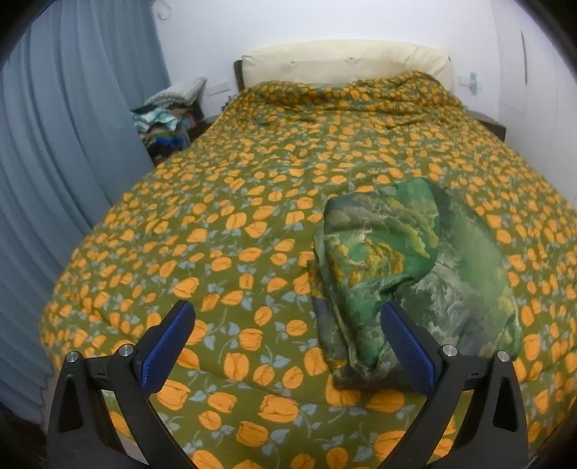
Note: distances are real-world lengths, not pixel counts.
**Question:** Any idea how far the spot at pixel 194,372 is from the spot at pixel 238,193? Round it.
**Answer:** A string stretched from the spot at pixel 194,372 to the spot at pixel 238,193 would measure 45 cm.

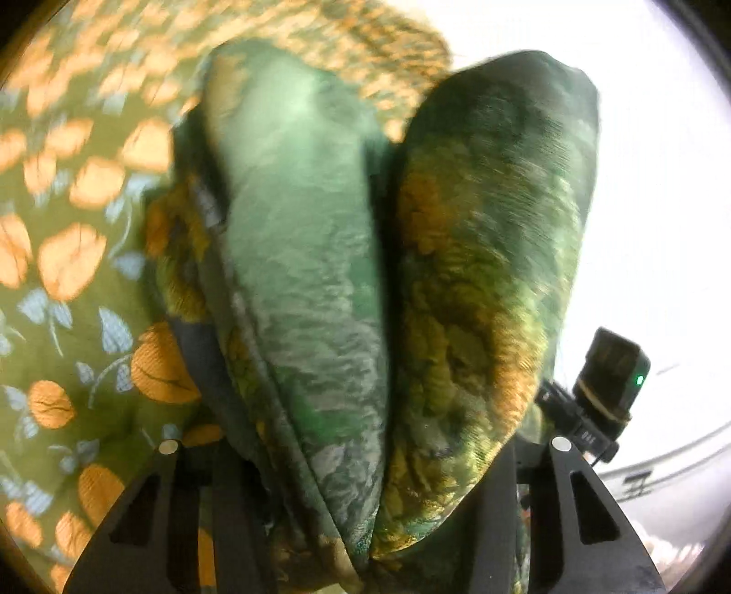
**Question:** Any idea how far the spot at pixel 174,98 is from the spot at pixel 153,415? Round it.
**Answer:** A string stretched from the spot at pixel 174,98 to the spot at pixel 153,415 would measure 18 cm.

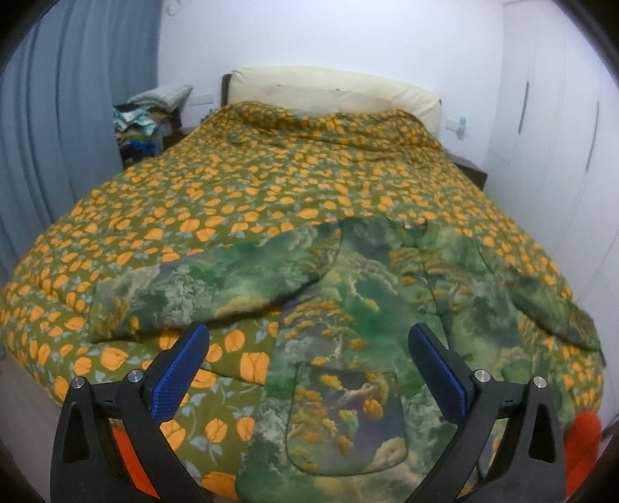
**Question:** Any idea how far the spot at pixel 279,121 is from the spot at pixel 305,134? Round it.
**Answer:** A string stretched from the spot at pixel 279,121 to the spot at pixel 305,134 would measure 19 cm.

